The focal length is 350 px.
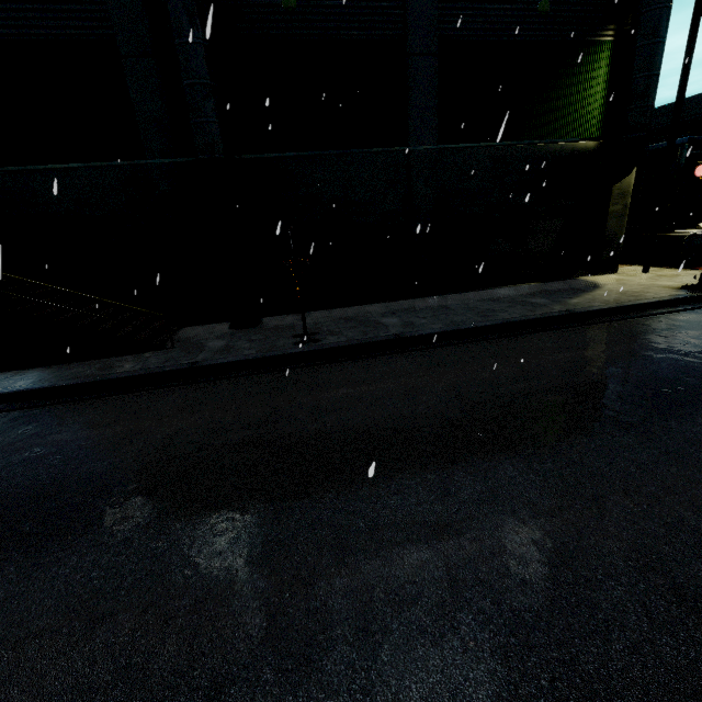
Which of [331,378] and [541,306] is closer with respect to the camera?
[331,378]

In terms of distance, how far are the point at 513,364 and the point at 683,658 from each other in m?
5.40

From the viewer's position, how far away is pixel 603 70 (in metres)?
12.1

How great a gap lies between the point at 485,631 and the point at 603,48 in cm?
1710

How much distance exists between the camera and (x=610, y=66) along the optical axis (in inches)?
475

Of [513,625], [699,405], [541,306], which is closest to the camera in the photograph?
[513,625]

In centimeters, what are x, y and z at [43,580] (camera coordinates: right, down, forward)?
(-304, 227, 346)

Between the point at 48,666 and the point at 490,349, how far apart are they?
8366 mm

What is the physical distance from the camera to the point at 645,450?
4555 millimetres

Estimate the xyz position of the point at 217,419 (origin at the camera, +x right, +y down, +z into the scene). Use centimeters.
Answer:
(-236, 122, 622)

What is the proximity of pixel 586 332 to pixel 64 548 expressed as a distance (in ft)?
35.1

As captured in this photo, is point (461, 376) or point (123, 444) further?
point (461, 376)

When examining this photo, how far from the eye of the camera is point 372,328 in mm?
9844

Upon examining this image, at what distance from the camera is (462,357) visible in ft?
26.4

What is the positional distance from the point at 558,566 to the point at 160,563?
383 centimetres

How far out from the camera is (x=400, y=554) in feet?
11.2

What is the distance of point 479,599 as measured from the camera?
9.72 ft

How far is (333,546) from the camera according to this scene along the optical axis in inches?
140

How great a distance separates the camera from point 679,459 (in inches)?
171

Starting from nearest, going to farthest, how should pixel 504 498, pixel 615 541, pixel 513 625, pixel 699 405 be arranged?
1. pixel 513 625
2. pixel 615 541
3. pixel 504 498
4. pixel 699 405

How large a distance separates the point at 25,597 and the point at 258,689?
8.35 ft

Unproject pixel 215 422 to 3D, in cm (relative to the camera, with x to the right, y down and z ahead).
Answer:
(-236, 125, 612)

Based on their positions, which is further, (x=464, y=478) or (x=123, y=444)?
(x=123, y=444)
